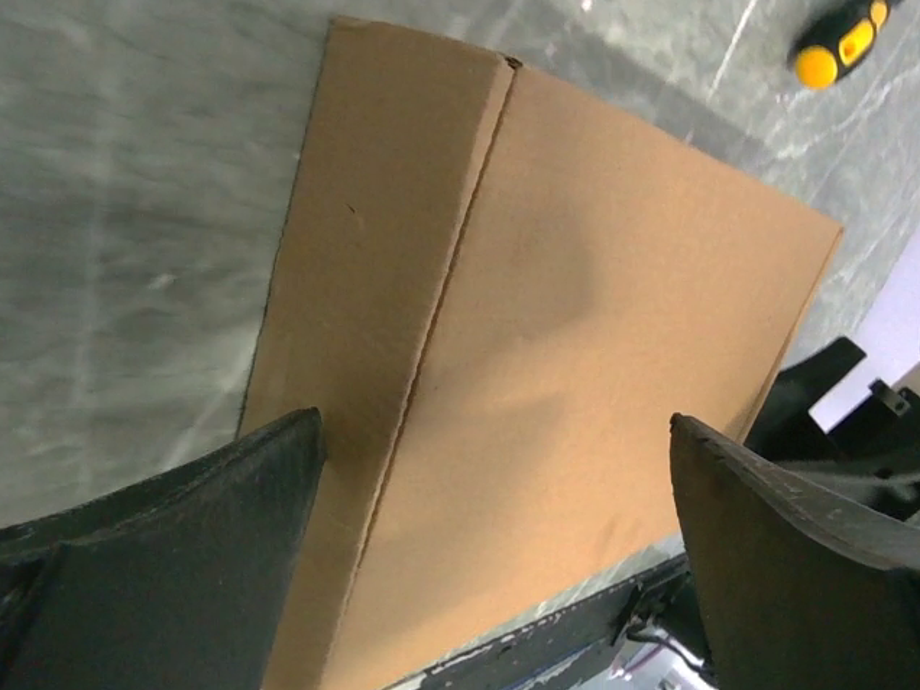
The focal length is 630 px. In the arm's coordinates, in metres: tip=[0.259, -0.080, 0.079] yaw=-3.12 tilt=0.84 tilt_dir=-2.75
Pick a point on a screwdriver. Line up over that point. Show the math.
Screwdriver: pixel (833, 47)
Spot straight below the gripper: (468, 407)
Error right in the picture: about 0.267 m
Error up in the picture: about 0.049 m
Picture right, in the arm's axes = (cos(yaw), sin(yaw)) = (cos(-3.12), sin(-3.12)) = (-1.000, -0.022)
Picture up, in the arm's axes = (-sin(yaw), cos(yaw)) = (0.022, -1.000)
Move = error right * picture right + error up * picture up = 0.267 * (-1.000, -0.022) + 0.049 * (0.022, -1.000) = (-0.266, -0.055) m
Goal = tip + move = (0.259, -0.080) + (-0.266, -0.055) = (-0.007, -0.135) m
Length of the move = sqrt((-0.266)^2 + (-0.055)^2) = 0.272 m
Already lined up (within 0.02 m)? 0.272 >= 0.02, so no
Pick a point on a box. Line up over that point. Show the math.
Box: pixel (548, 278)
Spot straight below the gripper: (468, 407)
Error right in the picture: about 0.027 m
Error up in the picture: about 0.026 m
Picture right, in the arm's axes = (cos(yaw), sin(yaw)) = (cos(-3.12), sin(-3.12)) = (-1.000, -0.022)
Picture up, in the arm's axes = (-sin(yaw), cos(yaw)) = (0.022, -1.000)
Move = error right * picture right + error up * picture up = 0.027 * (-1.000, -0.022) + 0.026 * (0.022, -1.000) = (-0.026, -0.027) m
Goal = tip + move = (0.259, -0.080) + (-0.026, -0.027) = (0.233, -0.107) m
Length of the move = sqrt((-0.026)^2 + (-0.027)^2) = 0.037 m
Already lined up (within 0.02 m)? 0.037 >= 0.02, so no
